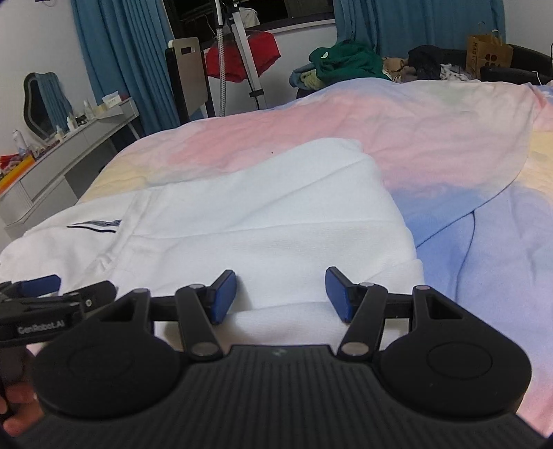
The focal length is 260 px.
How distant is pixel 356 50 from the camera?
3.849ft

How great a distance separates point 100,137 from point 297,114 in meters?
1.421

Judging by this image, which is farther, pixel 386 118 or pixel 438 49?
pixel 438 49

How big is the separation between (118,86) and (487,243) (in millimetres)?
2287

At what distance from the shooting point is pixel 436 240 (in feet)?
0.690

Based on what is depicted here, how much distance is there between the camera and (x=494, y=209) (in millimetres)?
219

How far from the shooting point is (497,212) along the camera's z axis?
0.215 m

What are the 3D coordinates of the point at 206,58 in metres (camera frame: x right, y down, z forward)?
(-0.414, -0.869, 1.173)

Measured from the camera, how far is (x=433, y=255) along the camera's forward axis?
0.199 m

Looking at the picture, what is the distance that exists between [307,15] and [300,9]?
0.227 feet

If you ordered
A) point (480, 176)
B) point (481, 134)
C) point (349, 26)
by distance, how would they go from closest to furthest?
point (480, 176) → point (481, 134) → point (349, 26)

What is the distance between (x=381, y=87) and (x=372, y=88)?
0.026m

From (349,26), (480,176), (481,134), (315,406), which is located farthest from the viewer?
(349,26)

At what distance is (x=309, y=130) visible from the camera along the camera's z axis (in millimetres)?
455

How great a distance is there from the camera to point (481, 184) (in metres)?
0.253

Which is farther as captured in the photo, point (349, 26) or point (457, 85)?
point (349, 26)

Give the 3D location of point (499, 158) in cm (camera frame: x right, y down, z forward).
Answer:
(33.8, -9.2, 28.5)

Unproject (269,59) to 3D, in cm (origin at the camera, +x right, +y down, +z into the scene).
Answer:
(-6.7, -85.3, 121.0)

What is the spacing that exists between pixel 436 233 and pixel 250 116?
486mm

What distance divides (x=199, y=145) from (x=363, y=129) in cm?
33.2

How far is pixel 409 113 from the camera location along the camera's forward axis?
1.375 ft

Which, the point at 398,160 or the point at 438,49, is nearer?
the point at 398,160

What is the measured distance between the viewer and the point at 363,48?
47.20 inches
